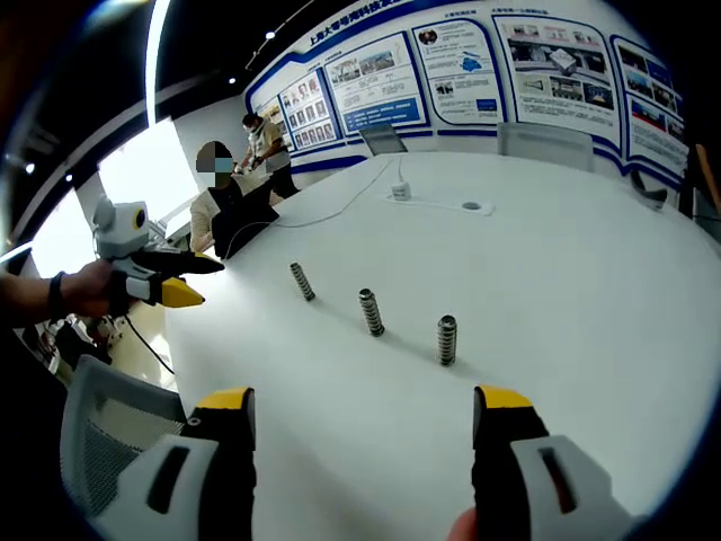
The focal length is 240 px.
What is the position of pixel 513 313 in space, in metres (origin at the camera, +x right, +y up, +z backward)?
(0.161, -0.038, -0.221)

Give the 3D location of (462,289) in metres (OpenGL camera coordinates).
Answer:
(0.118, -0.012, -0.271)

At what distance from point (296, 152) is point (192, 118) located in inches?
87.16

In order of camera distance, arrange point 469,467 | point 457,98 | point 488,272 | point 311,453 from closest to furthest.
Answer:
point 469,467 → point 311,453 → point 488,272 → point 457,98

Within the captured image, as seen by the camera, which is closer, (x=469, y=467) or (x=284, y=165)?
(x=469, y=467)

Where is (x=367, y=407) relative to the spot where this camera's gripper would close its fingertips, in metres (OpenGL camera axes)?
(-0.002, -0.052, -0.062)

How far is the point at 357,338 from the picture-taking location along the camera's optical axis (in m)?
0.25

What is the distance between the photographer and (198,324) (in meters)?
0.35

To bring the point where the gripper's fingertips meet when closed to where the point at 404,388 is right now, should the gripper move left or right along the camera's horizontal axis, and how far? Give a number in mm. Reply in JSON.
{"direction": "right", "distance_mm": 32}

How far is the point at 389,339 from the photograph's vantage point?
0.24 meters

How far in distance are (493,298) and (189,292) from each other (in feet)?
1.07

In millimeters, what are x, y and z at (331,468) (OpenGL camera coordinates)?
(-27, -154, -146)

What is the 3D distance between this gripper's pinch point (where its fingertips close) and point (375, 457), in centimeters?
8.3

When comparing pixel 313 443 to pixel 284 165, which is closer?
pixel 313 443

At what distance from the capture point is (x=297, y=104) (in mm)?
2578

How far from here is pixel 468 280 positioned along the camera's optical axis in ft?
0.92

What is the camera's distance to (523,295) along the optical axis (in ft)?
0.77

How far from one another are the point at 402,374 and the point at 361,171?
2.857 feet

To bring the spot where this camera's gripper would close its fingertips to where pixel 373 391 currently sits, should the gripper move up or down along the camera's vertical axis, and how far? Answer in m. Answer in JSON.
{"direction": "down", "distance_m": 0.041}

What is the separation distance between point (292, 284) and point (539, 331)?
0.35 m

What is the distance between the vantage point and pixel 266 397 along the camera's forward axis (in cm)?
21.4

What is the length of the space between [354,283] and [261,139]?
238.6 cm

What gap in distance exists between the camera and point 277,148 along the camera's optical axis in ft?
6.66

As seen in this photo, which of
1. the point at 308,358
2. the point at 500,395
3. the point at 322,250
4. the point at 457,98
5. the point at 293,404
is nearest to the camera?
the point at 500,395

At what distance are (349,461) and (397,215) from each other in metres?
0.43

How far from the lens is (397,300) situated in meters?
0.29
